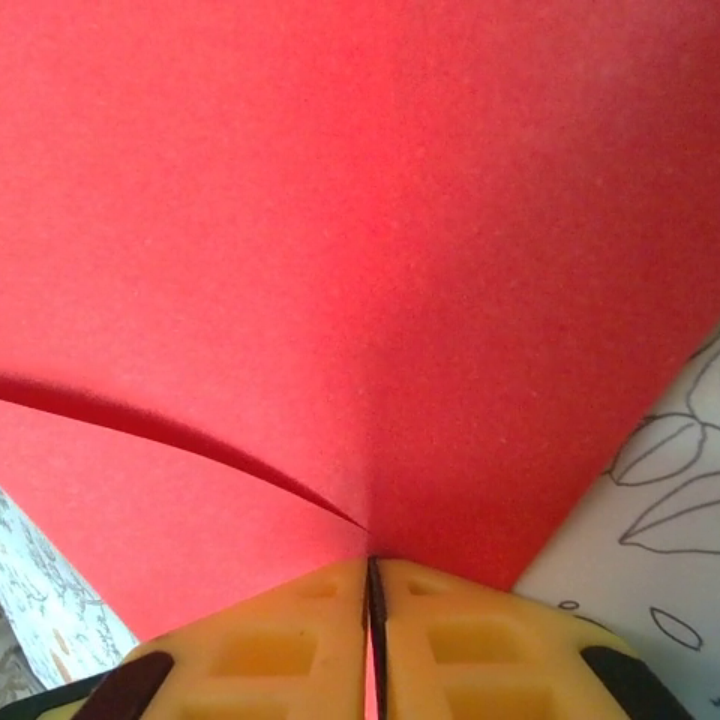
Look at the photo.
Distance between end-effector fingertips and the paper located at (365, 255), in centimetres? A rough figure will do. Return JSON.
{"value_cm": 5}

